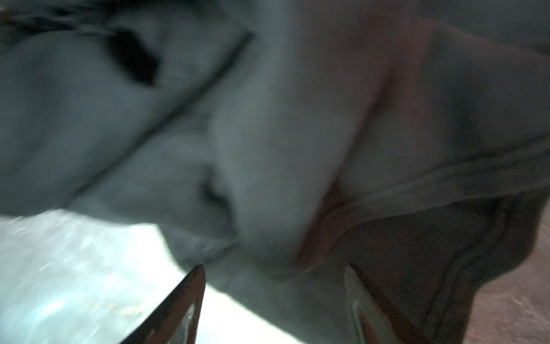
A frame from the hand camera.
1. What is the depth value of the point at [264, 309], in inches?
Around 5.2 in.
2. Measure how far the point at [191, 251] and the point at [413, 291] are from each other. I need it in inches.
roughly 5.8 in
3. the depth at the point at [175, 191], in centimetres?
About 12.2 cm.
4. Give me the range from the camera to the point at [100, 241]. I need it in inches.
6.3 in from the camera.
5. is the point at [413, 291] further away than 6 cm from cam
Yes
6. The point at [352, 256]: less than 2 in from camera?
No
